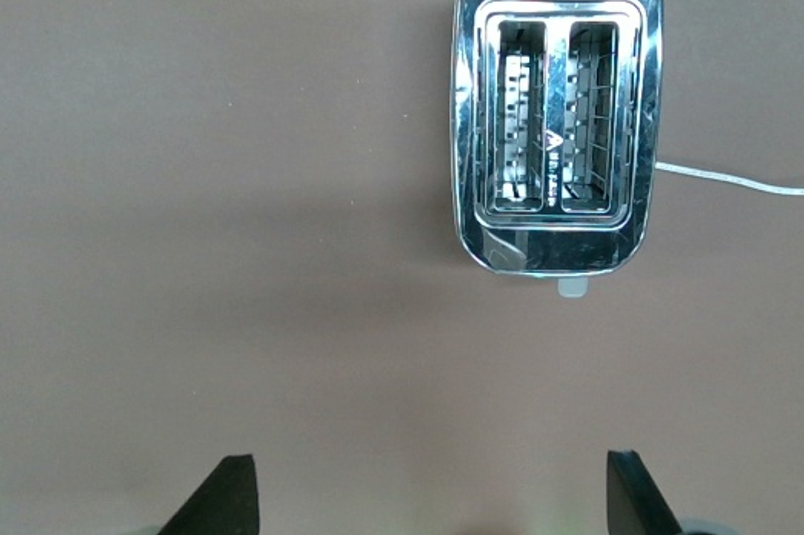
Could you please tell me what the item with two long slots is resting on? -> A plain brownish-grey surface.
How far are the tips of the gripper jaws from the toaster at pixel (557, 106)? -> approximately 32.4 cm
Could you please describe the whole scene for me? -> The photo looks down on a mostly empty brownish-grey surface. A shiny two-slot toaster sits towards the upper right, with a pale cord running off to the right edge. Two dark gripper fingers poke in from the bottom of the view.
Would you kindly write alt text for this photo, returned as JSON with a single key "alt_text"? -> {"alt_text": "Top-down view of a shiny two-slot toaster with a pale cord on a plain brownish-grey surface, with two dark gripper fingers at the bottom edge."}
